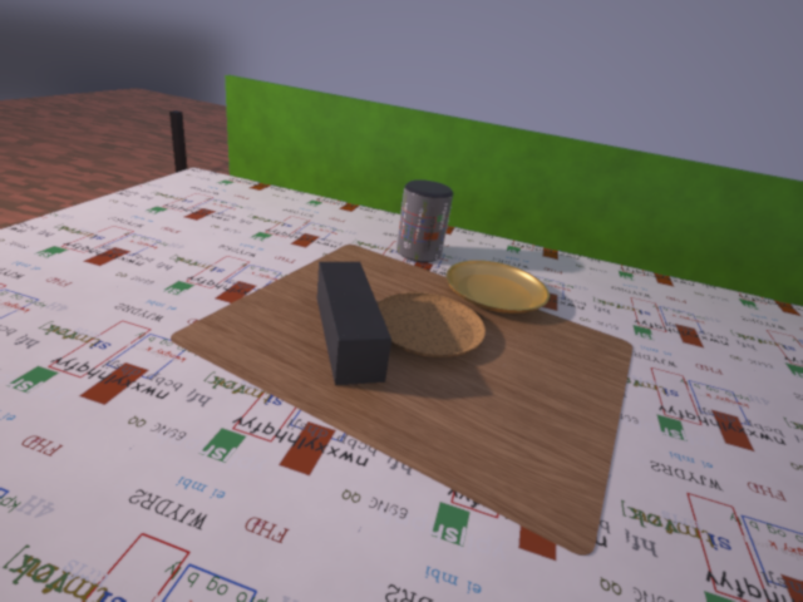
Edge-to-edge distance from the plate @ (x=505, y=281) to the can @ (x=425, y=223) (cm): 4
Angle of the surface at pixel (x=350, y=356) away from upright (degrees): 0
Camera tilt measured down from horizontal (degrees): 30
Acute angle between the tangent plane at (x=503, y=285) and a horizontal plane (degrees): 1
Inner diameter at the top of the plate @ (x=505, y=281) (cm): 14
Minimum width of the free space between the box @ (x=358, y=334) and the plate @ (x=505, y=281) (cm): 13
